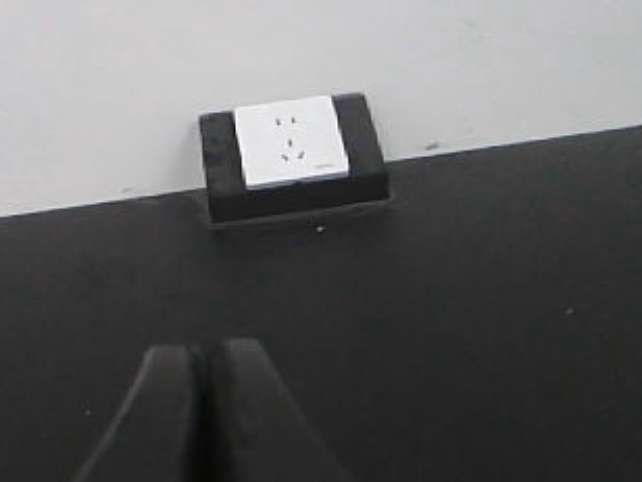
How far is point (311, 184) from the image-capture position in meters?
0.811

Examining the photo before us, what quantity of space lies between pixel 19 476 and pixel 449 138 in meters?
0.512

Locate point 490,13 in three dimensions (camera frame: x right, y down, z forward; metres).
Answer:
(0.144, -0.193, 0.873)

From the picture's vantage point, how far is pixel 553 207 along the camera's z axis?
0.784 m

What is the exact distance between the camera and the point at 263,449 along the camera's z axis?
0.092 metres

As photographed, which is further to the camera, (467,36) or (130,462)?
(467,36)

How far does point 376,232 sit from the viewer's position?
0.773m

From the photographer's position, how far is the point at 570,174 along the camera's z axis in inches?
33.11

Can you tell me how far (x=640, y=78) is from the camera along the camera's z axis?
0.919m

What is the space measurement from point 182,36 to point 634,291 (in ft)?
1.334

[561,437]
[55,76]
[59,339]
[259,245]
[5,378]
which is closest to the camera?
[561,437]

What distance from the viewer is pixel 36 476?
0.532 m

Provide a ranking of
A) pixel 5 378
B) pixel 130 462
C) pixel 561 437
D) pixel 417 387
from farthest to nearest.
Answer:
pixel 5 378, pixel 417 387, pixel 561 437, pixel 130 462

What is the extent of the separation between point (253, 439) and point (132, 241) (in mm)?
718

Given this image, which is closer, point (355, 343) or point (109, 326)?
point (355, 343)

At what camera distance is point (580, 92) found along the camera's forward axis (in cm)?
91.5

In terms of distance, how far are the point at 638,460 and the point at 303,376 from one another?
18.2 cm

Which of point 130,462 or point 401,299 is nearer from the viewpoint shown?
point 130,462

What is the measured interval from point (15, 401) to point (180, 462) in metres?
0.542

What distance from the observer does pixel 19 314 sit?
70.0cm

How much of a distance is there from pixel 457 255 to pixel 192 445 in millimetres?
638

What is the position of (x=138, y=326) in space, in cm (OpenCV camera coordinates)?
(-12.0, 5.7, 67.1)

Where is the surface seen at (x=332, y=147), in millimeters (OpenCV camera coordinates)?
(10, -77, 830)
